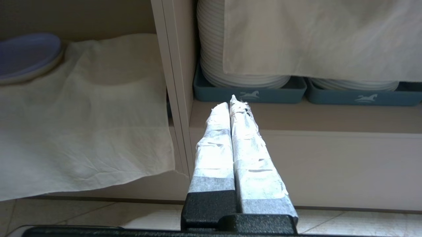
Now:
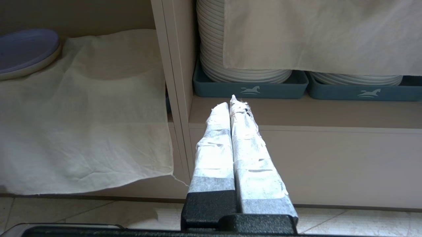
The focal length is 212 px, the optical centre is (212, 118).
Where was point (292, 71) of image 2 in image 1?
[290, 76]
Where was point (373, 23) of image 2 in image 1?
[369, 31]
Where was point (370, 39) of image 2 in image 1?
[366, 46]
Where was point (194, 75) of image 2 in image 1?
[194, 80]
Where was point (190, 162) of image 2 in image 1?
[190, 164]
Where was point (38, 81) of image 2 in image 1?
[41, 86]
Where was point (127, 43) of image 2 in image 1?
[129, 47]
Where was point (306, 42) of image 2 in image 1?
[304, 49]
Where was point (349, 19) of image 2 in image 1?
[347, 27]
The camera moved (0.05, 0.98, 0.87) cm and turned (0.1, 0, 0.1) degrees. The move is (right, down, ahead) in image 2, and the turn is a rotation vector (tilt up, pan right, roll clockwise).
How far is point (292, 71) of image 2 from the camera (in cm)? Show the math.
In image 1: (290, 76)
Lens distortion: small
Without the rotation = (290, 76) rotated by (-0.1, 0, -0.1) degrees = (290, 76)
Shift in y = 76 - 71 = 5 px, too small to triangulate
Estimated depth ≈ 48.2 cm
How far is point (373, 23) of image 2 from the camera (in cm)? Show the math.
In image 1: (369, 31)
Lens distortion: small
Without the rotation = (369, 31) rotated by (-0.1, 0, -0.1) degrees = (369, 31)
Shift in y = 31 - 23 = 8 px, too small to triangulate
Estimated depth ≈ 35.2 cm
